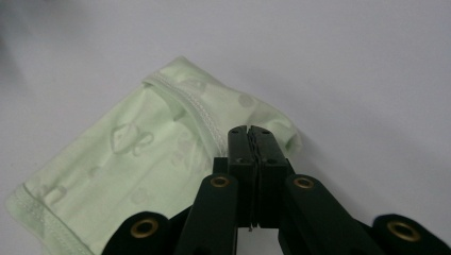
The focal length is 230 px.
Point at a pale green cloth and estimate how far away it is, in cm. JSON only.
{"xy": [130, 169], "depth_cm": 10.2}
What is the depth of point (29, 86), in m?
0.19
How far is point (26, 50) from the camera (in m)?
0.21
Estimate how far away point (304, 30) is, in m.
0.18
